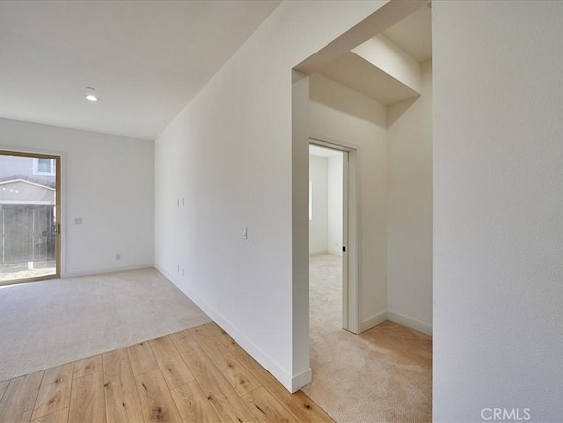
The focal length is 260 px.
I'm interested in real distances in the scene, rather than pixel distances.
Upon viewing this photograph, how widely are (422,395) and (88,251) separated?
5.91 m

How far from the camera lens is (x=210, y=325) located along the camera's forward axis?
9.67 ft

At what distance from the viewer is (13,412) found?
68.7 inches

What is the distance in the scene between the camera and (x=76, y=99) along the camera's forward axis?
367 cm

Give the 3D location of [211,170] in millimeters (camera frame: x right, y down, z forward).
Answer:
(-812, -473, 3045)

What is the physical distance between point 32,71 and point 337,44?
3.38m

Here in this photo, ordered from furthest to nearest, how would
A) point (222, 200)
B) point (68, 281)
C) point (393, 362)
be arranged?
point (68, 281)
point (222, 200)
point (393, 362)

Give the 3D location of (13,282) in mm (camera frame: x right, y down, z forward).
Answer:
(-4607, 1229, 4641)

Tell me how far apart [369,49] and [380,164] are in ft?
4.05

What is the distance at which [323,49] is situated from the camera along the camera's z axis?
160 cm

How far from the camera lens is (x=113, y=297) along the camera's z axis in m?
3.91

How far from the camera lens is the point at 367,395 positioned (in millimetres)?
1797

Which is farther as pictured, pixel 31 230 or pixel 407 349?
pixel 31 230

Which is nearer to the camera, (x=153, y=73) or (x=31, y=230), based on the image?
(x=153, y=73)

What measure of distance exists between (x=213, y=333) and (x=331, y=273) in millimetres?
3076

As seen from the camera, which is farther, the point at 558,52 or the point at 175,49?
the point at 175,49

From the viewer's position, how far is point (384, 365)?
7.07 feet

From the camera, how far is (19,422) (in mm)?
1667

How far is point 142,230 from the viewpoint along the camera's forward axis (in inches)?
227

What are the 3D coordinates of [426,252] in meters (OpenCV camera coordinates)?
(1.57, 0.44, 2.71)

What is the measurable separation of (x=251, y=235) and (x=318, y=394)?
4.24ft

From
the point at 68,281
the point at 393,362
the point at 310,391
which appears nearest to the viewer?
the point at 310,391

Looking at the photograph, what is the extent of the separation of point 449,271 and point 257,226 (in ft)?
4.82
